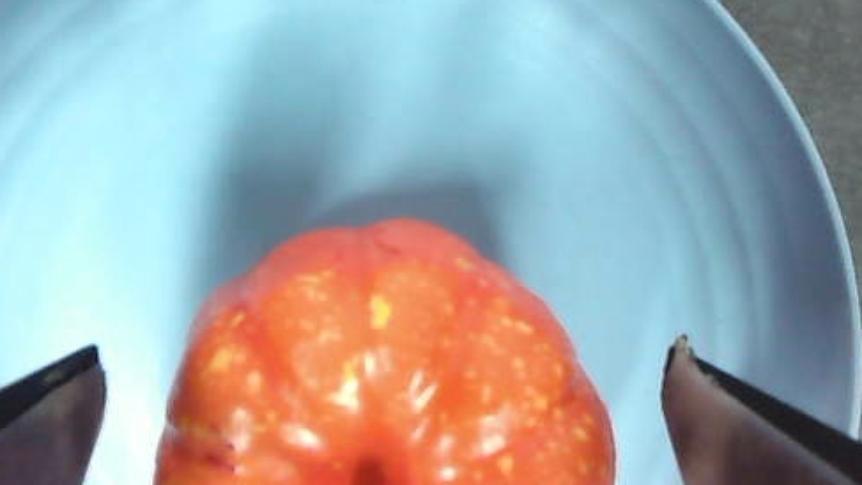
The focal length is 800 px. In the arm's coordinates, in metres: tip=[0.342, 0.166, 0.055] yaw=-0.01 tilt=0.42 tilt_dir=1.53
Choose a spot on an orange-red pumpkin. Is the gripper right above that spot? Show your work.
Orange-red pumpkin: at (384, 429)
Spot straight below the gripper: (387, 367)
Error right in the image ≈ 0.000 m
Error up in the image ≈ -0.007 m
Image right, in the arm's axes = (cos(yaw), sin(yaw)) = (cos(-0.01), sin(-0.01)) = (1.000, -0.010)
Image up, in the arm's axes = (-sin(yaw), cos(yaw)) = (0.010, 1.000)
Move = error right · image right + error up · image up = 0.000 · (1.000, -0.010) + (-0.007) · (0.010, 1.000) = (0.000, -0.007) m
New position = tip + move = (0.342, 0.166) + (0.000, -0.007) = (0.342, 0.159) m
Distance to move = √(0.000² + (-0.007)²) = 0.007 m
Lined up (within 0.02 m)? 0.007 < 0.02, so yes
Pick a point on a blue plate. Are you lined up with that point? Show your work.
Blue plate: at (338, 22)
Spot straight below the gripper: (387, 367)
Error right in the image ≈ -0.010 m
Error up in the image ≈ 0.069 m
Image right, in the arm's axes = (cos(yaw), sin(yaw)) = (cos(-0.01), sin(-0.01)) = (1.000, -0.010)
Image up, in the arm's axes = (-sin(yaw), cos(yaw)) = (0.010, 1.000)
Move = error right · image right + error up · image up = -0.010 · (1.000, -0.010) + 0.069 · (0.010, 1.000) = (-0.009, 0.069) m
New position = tip + move = (0.342, 0.166) + (-0.009, 0.069) = (0.333, 0.235) m
Distance to move = √((-0.009)² + 0.069²) = 0.070 m
Lined up (within 0.02 m)? 0.070 ≥ 0.02, so no
